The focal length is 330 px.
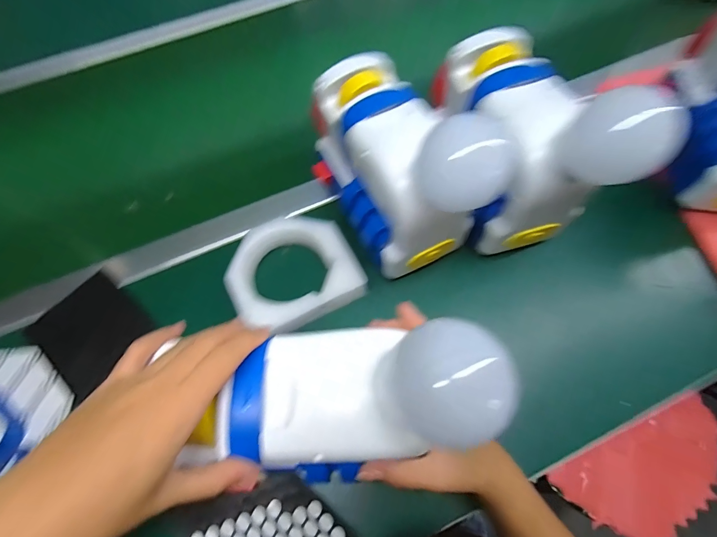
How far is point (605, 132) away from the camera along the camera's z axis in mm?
222

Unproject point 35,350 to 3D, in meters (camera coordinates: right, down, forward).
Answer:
(-0.342, 0.087, 0.350)

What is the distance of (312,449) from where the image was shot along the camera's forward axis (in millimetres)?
189

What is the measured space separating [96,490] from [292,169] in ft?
1.398

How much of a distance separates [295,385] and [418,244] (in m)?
0.173

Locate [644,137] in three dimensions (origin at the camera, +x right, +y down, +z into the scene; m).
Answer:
(0.182, -0.083, 0.210)

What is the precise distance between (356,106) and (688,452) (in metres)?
0.690

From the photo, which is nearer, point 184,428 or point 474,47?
point 184,428

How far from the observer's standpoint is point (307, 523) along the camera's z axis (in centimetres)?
28.3

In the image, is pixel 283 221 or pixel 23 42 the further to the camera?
pixel 23 42

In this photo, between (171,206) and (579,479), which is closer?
(171,206)

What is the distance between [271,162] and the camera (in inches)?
18.93

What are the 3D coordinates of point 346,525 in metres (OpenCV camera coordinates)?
(-0.010, 0.216, 0.277)

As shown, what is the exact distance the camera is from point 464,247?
1.197 ft

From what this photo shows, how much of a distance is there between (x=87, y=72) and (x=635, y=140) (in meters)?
0.775

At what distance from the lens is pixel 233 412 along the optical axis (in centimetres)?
19.4

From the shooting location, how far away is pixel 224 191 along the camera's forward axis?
46.9 cm

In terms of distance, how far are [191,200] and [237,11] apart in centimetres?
40.5

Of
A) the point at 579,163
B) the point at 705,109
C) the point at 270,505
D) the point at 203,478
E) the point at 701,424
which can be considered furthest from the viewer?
the point at 701,424

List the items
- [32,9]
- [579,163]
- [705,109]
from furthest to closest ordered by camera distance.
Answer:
[32,9], [705,109], [579,163]

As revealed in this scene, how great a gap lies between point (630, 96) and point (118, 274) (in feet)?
1.623

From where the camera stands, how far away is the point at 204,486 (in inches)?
6.90

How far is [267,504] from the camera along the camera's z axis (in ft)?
0.955
